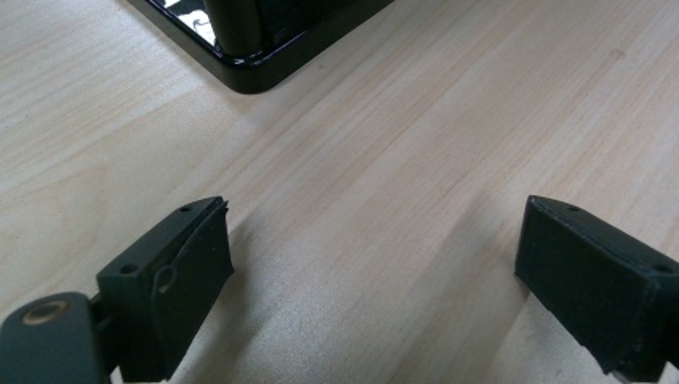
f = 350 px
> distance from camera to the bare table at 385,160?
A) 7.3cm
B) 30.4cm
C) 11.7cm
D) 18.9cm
C
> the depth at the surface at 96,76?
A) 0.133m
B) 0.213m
A
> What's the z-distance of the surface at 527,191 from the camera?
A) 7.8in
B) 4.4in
B
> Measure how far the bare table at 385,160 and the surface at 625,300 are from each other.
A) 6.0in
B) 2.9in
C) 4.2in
B
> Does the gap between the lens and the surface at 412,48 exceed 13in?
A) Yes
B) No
B
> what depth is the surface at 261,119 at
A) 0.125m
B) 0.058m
A
